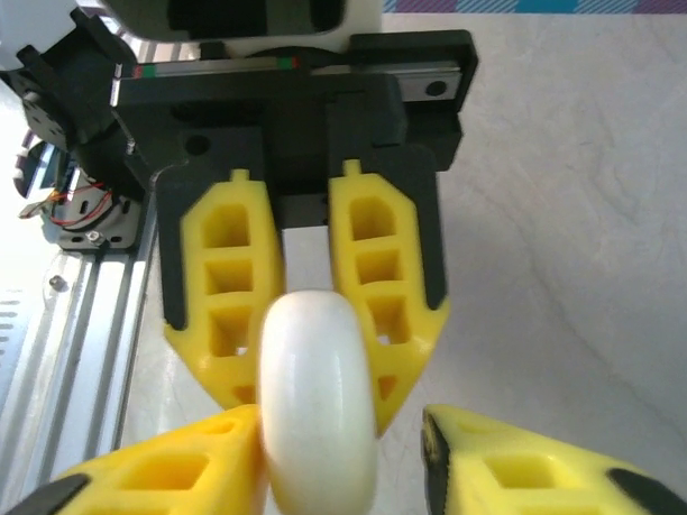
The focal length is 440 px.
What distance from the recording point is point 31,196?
427 mm

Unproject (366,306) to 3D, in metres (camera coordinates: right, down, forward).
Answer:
(0.005, 0.011, 0.101)

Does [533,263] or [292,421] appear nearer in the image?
[292,421]

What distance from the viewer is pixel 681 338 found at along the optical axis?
0.380m

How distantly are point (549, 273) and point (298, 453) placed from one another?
15.23 inches

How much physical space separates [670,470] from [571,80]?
421mm

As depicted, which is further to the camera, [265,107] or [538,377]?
[538,377]

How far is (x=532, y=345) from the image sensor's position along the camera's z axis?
37.3 cm

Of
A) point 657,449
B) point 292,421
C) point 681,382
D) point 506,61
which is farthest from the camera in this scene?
point 506,61

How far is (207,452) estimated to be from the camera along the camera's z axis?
7.0 centimetres

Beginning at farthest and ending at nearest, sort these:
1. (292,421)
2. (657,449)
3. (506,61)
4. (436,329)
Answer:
(506,61)
(657,449)
(436,329)
(292,421)

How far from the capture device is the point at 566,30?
22.33 inches

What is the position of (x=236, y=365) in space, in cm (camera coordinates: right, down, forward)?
(-2.4, 2.4, 9.8)

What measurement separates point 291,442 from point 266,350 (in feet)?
0.055

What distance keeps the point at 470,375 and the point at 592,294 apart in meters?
0.141

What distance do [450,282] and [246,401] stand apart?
32.2cm

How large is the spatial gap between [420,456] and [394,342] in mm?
260

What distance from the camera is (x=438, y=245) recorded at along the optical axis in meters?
0.103

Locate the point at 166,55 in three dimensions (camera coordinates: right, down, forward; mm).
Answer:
(-198, -226, 490)

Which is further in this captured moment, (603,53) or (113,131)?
(603,53)

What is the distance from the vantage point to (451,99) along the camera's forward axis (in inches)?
5.08

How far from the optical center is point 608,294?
39.7 centimetres

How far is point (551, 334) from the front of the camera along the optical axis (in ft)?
1.241
